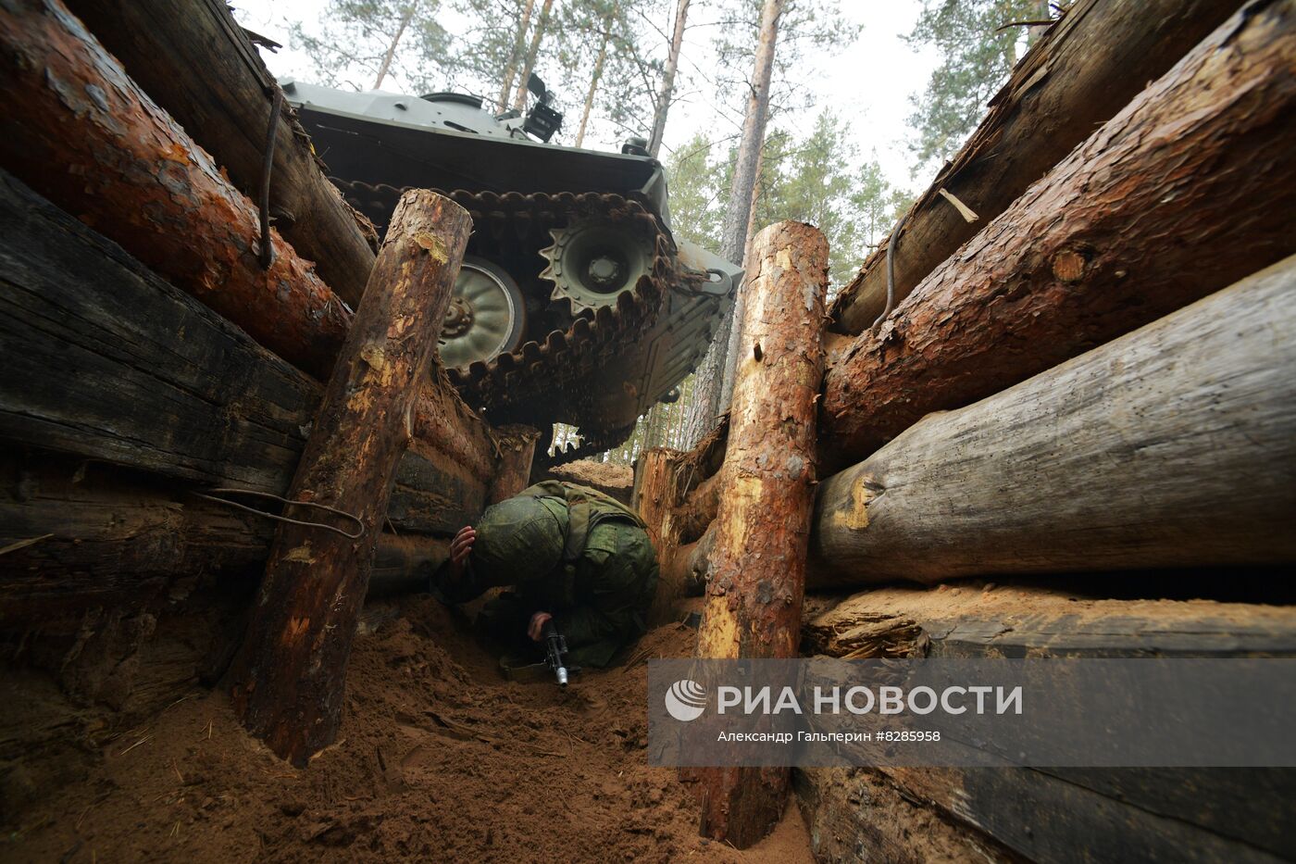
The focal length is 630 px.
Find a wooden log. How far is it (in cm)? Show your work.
Pixel: (765, 497)
Opposite edges: (734, 840), (791, 222)
Apparent size = √((791 − 734)² + (840 − 222)²) = 621 px
Physical size ≈ 130.1 cm
Depth = focal length × physical size / apparent size = 630 × 130.1 / 621 = 132.0 cm
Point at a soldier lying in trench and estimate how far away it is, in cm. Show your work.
Pixel: (556, 571)
Opposite edges: (450, 558), (654, 584)
Apparent size = √((654 − 450)² + (584 − 558)²) = 206 px
Physical size ≈ 62.3 cm
Depth = focal length × physical size / apparent size = 630 × 62.3 / 206 = 190.5 cm
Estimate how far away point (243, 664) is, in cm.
109.5
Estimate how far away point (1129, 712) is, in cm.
70.2
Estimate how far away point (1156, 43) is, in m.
0.975
